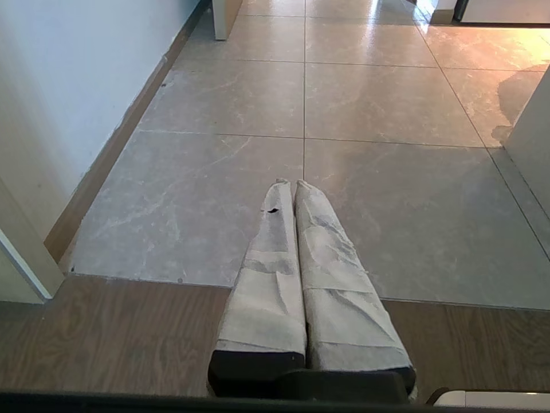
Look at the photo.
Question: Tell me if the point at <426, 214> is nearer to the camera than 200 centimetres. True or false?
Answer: True.

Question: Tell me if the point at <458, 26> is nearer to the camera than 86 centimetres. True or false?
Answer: False.

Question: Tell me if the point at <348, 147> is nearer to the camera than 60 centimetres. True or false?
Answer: False.

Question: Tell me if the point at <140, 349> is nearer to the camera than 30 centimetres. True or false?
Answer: False.

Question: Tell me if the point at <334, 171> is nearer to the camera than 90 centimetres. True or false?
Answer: False.

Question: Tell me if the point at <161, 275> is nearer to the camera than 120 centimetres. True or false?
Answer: True.

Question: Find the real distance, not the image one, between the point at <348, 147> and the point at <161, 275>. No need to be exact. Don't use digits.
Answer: Seventy-four centimetres.

